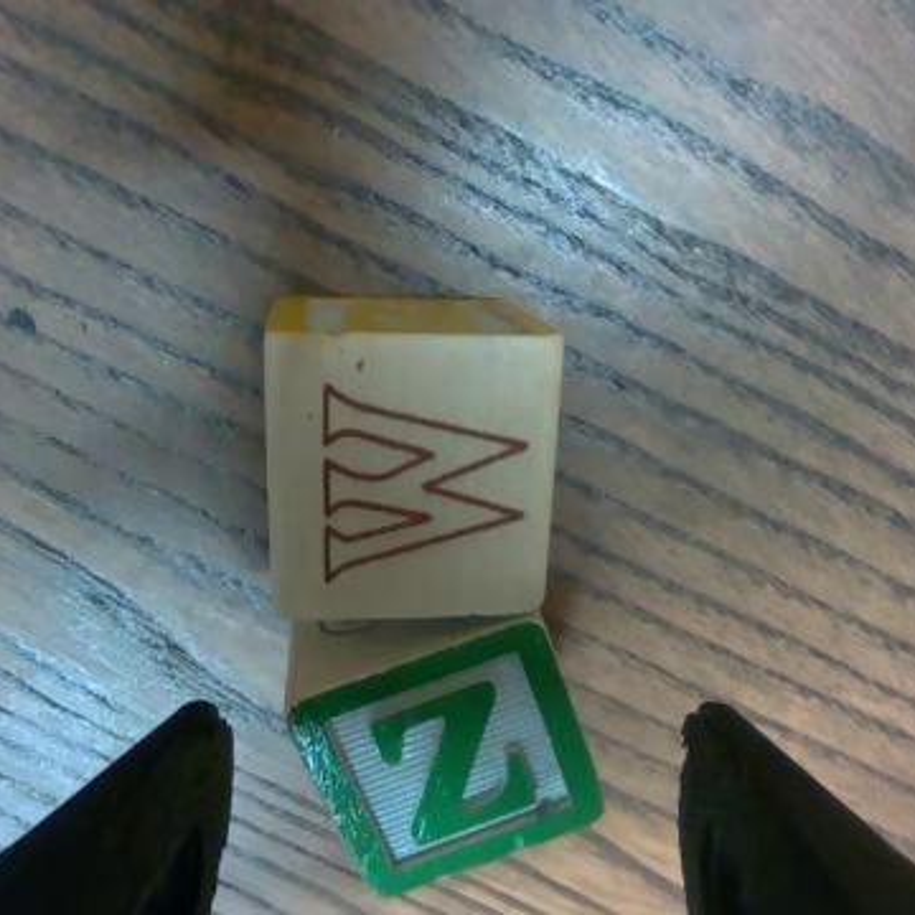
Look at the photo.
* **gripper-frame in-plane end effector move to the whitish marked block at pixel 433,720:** left: 0.0 centimetres, up: 0.6 centimetres
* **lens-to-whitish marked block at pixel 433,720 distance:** 9.1 centimetres
